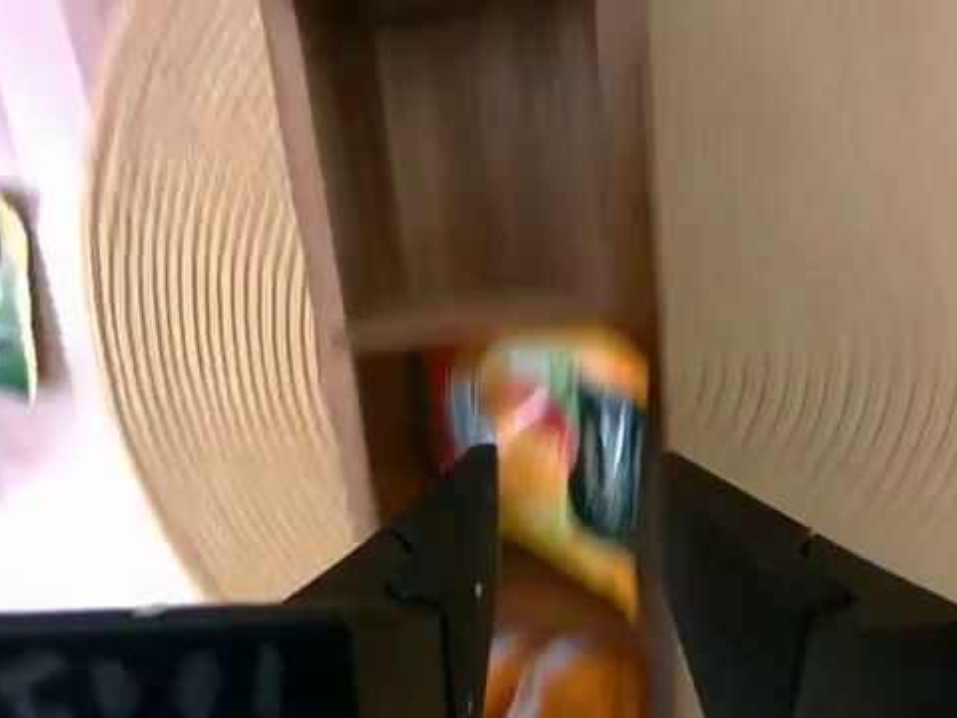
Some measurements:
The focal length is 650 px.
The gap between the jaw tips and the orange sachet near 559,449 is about 0.035m.
